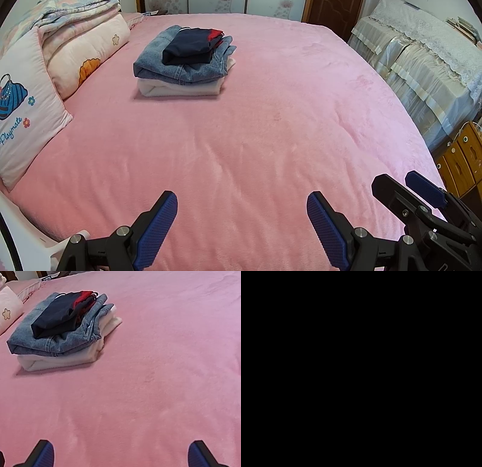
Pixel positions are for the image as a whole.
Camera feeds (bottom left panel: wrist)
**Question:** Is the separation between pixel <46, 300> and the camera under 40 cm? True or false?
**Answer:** False.

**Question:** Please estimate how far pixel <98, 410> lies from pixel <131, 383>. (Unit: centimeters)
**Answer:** 9.6 cm.

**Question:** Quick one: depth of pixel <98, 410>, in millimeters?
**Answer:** 445 mm.

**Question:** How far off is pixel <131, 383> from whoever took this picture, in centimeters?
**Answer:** 48.3 cm.

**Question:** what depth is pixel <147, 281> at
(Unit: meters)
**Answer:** 1.066 m.

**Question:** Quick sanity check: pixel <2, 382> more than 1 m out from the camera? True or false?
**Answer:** False.

